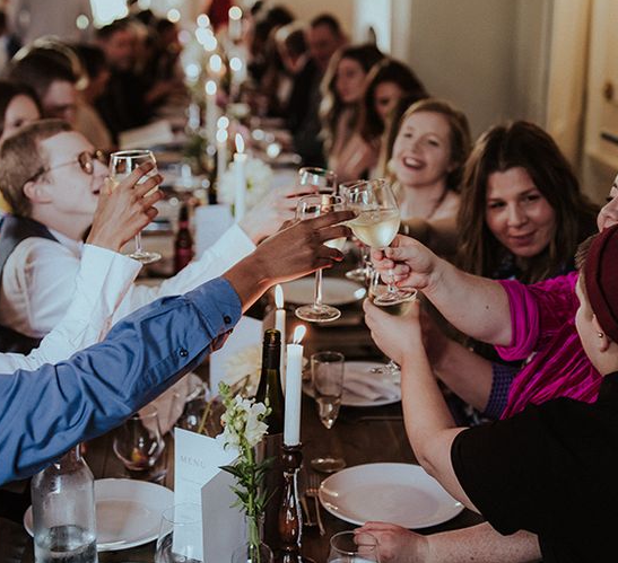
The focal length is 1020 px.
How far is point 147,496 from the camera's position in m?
1.85

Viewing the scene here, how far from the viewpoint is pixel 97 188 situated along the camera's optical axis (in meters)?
2.55

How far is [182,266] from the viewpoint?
10.6 ft

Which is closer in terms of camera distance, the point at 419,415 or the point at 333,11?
the point at 419,415

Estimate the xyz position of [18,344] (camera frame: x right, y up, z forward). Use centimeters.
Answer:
(-68, -15, 239)

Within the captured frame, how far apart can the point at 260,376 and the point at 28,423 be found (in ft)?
2.03

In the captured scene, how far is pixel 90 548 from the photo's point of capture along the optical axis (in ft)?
5.16

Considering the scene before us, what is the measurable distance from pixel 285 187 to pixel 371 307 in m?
0.35

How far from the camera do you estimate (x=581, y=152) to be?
201 inches

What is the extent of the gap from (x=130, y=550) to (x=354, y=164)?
3.31m

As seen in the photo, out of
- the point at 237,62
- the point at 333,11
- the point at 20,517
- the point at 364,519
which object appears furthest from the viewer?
the point at 333,11

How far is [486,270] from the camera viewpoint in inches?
105

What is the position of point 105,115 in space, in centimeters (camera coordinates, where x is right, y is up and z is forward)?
(-133, 108, 659)

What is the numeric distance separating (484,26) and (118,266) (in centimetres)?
438

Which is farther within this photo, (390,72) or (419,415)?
(390,72)

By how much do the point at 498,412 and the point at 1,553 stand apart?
1.09 meters

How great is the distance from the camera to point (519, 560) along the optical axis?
1671 mm

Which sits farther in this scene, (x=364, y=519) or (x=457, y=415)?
(x=457, y=415)

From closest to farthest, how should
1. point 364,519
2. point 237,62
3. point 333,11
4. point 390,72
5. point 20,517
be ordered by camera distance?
1. point 364,519
2. point 20,517
3. point 390,72
4. point 237,62
5. point 333,11

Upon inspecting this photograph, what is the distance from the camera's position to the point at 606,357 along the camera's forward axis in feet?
4.65

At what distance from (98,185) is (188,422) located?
0.79 m

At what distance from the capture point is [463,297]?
2.06m

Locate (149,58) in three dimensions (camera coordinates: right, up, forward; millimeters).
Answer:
(-1396, 1961, 8857)
